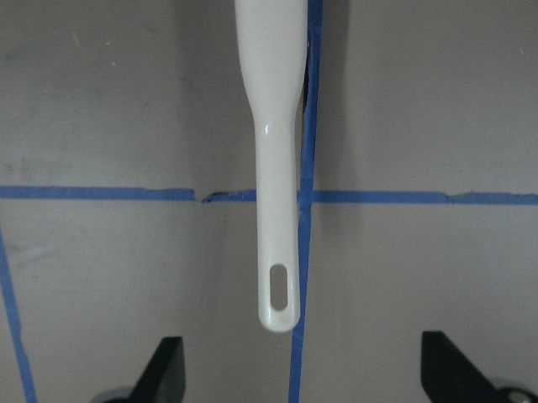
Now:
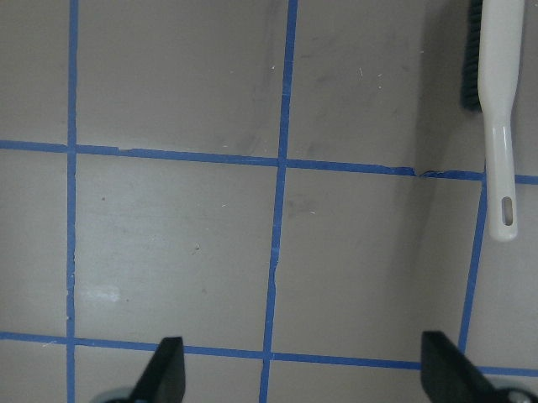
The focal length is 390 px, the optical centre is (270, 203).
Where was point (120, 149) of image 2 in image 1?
out of view
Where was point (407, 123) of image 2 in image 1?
[169, 122]
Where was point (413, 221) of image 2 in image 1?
[202, 262]
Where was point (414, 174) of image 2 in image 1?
[193, 197]
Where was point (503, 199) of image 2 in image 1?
[272, 270]
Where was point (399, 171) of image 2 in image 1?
[170, 195]
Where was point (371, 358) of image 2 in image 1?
out of view
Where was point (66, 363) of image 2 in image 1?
out of view
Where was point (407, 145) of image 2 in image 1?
[175, 156]
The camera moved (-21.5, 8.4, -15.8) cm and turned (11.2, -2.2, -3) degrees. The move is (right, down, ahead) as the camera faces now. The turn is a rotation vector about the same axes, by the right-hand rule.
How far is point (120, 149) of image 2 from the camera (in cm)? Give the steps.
In image 1: out of view, so can't triangulate
Estimated depth ~ 45.2 cm
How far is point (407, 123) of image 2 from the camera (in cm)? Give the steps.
In image 1: (169, 122)
Lens distortion: small
With the camera's turn undone = (169, 122) rotated by (-11.2, 2.2, 3) degrees = (189, 195)
Disparity in x = 189 - 407 = -218 px
Pixels from centre = 189 - 270 = -81 px
Depth = (focal length * move right - pixels from centre * move ahead) / disparity = (390 * (-21.5) - (-81) * (-15.8)) / (-218) = (-8385 - 1279.8) / (-218) = -9664.8 / (-218) = 44.3 cm
